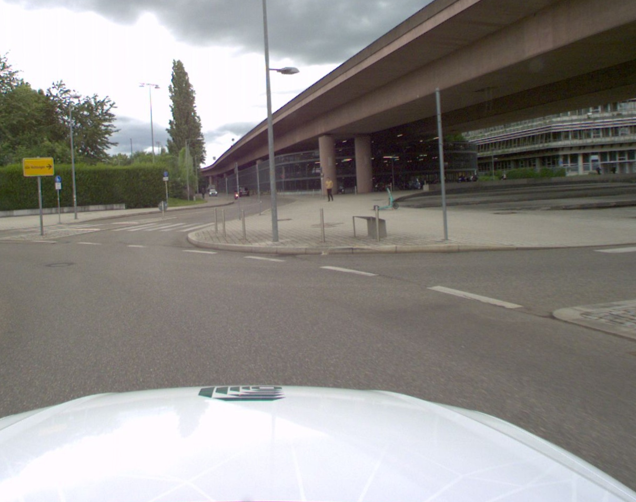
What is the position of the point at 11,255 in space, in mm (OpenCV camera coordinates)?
(-9574, 196, 14640)

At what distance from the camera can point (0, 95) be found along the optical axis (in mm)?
39857

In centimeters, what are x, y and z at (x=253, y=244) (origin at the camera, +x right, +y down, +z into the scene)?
(-188, -18, 1409)

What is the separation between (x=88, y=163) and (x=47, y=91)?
8.29 m

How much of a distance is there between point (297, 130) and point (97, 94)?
35360mm

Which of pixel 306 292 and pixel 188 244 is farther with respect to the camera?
pixel 188 244

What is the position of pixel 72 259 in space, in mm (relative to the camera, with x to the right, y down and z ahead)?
(-6875, 270, 13368)

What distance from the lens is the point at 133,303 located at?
7.36m

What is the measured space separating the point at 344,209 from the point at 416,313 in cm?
2234

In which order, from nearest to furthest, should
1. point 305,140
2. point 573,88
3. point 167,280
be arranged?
point 167,280
point 573,88
point 305,140

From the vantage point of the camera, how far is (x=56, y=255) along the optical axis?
47.1 ft

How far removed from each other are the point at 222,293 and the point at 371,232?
23.8 feet

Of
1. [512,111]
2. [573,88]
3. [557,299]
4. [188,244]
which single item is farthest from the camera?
[512,111]

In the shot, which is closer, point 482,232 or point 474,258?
point 474,258

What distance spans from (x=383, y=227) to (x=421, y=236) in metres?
2.88

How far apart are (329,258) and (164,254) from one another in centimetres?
502

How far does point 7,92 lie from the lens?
42.6 metres

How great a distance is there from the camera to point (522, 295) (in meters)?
7.46

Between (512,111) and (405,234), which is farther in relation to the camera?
(512,111)

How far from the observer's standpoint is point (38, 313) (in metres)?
6.71

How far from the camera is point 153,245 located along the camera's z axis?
53.5 ft

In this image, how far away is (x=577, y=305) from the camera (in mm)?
6820

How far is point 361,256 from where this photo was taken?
12.0 metres
